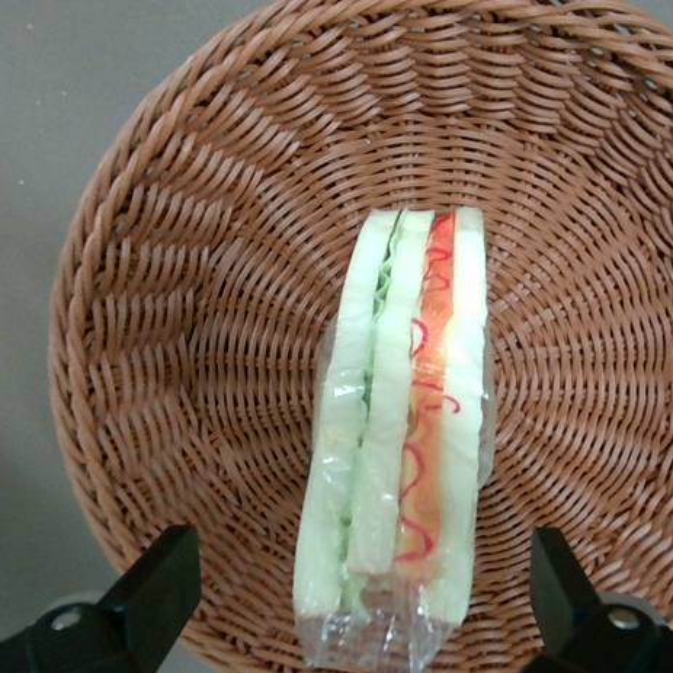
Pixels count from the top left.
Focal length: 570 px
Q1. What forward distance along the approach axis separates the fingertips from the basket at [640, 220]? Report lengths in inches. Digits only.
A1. 3.8

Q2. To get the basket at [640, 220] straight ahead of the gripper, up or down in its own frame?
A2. up

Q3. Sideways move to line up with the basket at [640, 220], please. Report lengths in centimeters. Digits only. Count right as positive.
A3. +11.2

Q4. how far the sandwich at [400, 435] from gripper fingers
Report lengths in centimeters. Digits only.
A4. 3.1

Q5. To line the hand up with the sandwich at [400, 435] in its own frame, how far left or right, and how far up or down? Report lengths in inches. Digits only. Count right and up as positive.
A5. [+0.4, +1.1]

